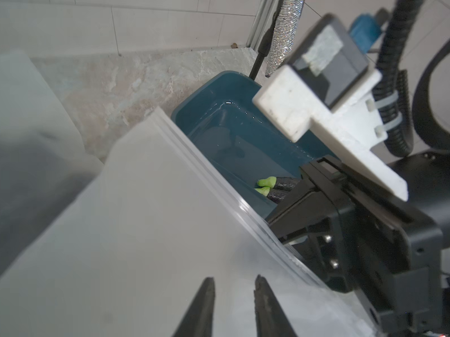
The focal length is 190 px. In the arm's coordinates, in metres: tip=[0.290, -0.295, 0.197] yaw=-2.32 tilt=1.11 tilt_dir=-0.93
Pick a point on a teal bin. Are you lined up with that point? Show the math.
Teal bin: at (224, 124)
Going straight down, the gripper lands at: (187, 304)
Offset right in the image ≈ 0.032 m
Offset up in the image ≈ 0.308 m
Image right, in the arm's axes = (cos(yaw), sin(yaw)) = (cos(-2.32), sin(-2.32)) = (-0.681, -0.732)
Image up, in the arm's axes = (-sin(yaw), cos(yaw)) = (0.732, -0.681)
Move = offset right × image right + offset up × image up = 0.032 × (-0.681, -0.732) + 0.308 × (0.732, -0.681) = (0.204, -0.233) m
Target = tip + move = (0.290, -0.295) + (0.204, -0.233) = (0.494, -0.528) m
Length of the move = √(0.204² + (-0.233)²) = 0.310 m
Lined up (within 0.02 m)? 0.310 ≥ 0.02, so no
